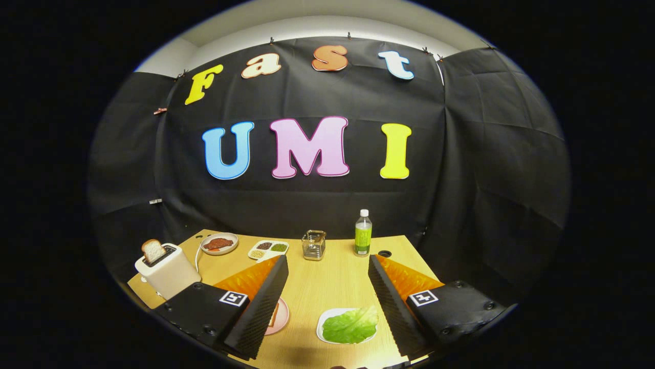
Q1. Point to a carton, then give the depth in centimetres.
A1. Not visible.

Q2. Please tell me the depth of the counter at (327, 277) as seen from the camera. Answer in centimetres. Round it.
A2. 50 cm.

